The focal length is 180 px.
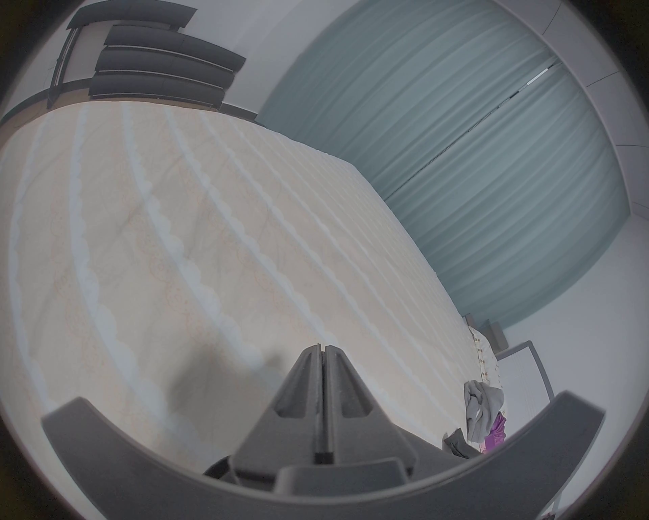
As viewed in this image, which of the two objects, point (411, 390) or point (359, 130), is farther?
point (359, 130)

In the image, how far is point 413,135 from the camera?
105.8 centimetres

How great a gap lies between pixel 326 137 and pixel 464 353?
1788 mm

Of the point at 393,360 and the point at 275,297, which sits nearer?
the point at 275,297

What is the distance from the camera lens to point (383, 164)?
1.229 meters

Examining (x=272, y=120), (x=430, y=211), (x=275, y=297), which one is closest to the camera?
(x=275, y=297)

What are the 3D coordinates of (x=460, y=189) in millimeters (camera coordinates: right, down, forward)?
(1014, -525, 1042)

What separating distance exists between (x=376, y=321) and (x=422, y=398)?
18.0cm

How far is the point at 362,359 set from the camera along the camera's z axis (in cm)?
20.6

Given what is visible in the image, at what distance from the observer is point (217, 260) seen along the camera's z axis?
0.493 ft

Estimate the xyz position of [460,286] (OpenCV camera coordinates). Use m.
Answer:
(1.184, 0.224, 1.274)

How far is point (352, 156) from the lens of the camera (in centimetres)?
131.1

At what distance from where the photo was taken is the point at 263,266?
0.184 metres

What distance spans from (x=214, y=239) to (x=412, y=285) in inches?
20.95

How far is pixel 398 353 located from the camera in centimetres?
26.8

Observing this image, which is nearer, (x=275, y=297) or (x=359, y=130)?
(x=275, y=297)

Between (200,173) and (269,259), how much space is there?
0.150 m

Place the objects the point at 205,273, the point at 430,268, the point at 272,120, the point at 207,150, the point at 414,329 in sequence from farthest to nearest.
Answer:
the point at 272,120
the point at 430,268
the point at 414,329
the point at 207,150
the point at 205,273

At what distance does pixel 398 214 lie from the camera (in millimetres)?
1308

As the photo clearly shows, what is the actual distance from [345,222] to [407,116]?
131.5cm

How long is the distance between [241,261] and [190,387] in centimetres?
11.9

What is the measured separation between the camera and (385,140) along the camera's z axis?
1159 mm

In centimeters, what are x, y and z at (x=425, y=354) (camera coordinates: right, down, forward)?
(23.0, 21.3, 33.4)
